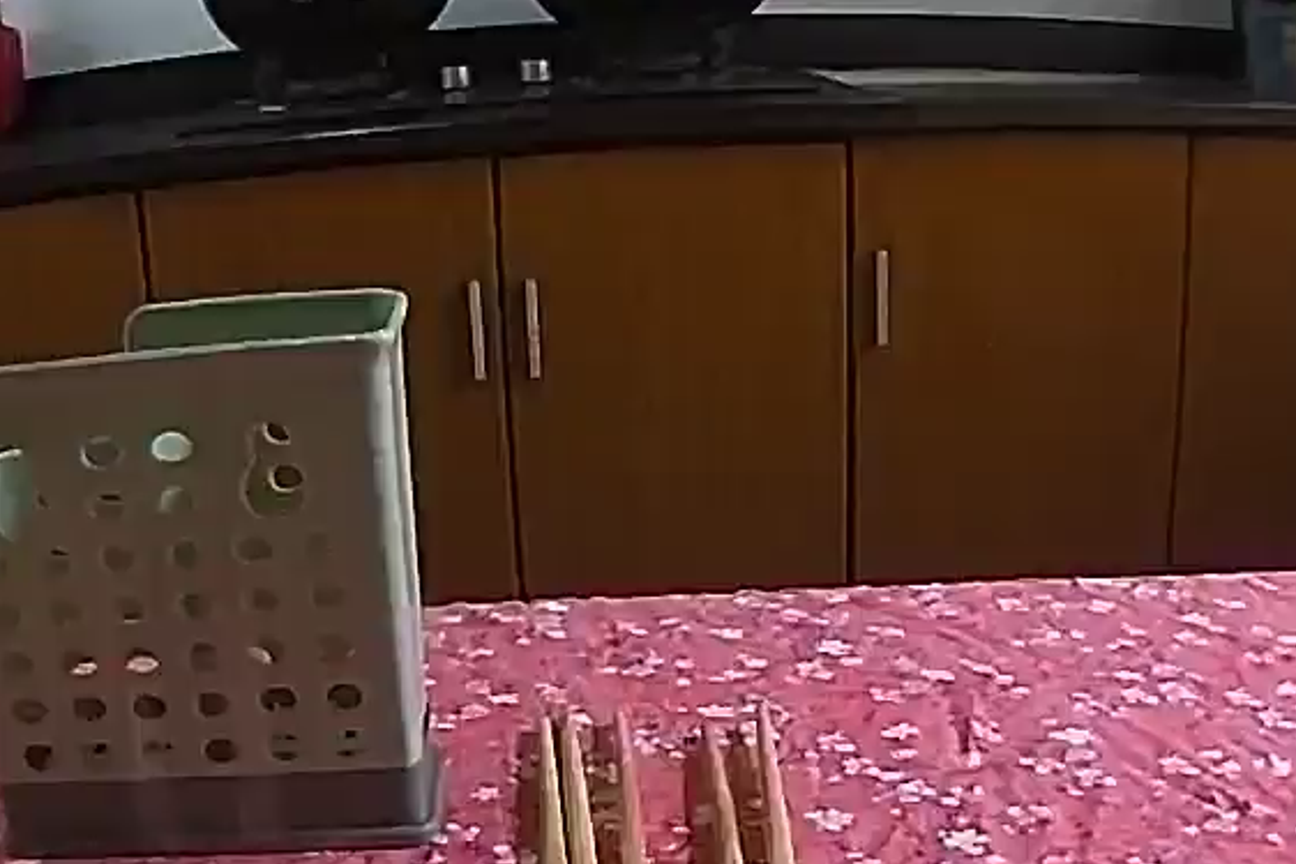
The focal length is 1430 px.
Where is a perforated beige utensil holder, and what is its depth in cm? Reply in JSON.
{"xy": [181, 528], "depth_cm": 33.8}
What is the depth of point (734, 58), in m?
1.825
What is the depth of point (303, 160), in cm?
136.0
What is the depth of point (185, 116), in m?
1.693
